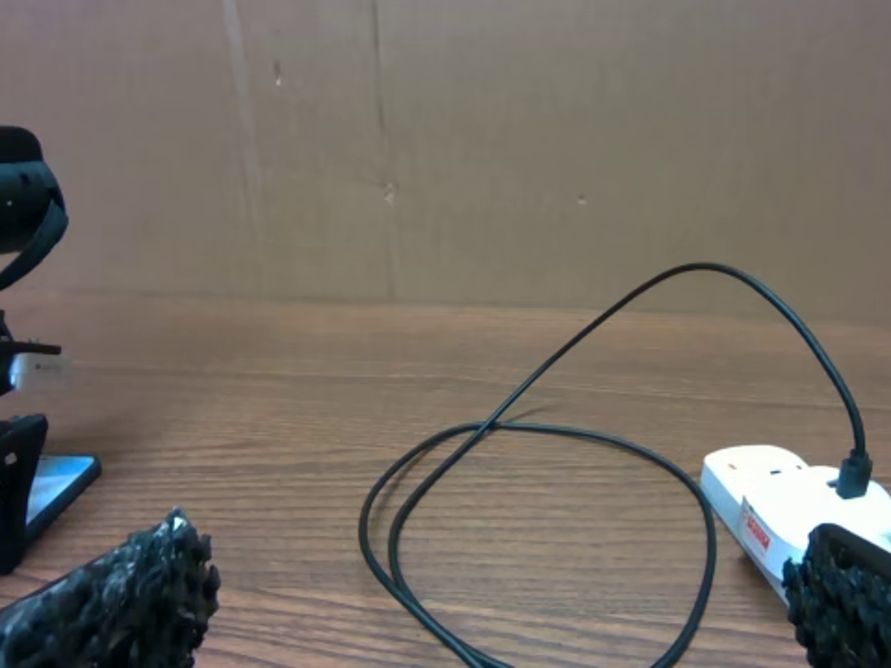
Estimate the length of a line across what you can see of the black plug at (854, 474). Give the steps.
Actual size ≈ 2.3 cm
Edge pixels: (849, 497), (860, 452)
Size in the image = √((860 - 849)² + (497 - 452)²) = 46 px
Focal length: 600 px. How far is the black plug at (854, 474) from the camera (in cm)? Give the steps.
Depth = focal length × actual size / size in the image = 600 × 2.3 / 46 = 30.0 cm
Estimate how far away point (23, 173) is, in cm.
29.3
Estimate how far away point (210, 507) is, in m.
0.360
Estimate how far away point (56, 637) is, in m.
0.063
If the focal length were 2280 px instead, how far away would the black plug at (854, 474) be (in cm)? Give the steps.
Depth = focal length × actual size / size in the image = 2280 × 2.3 / 46 = 114.0 cm
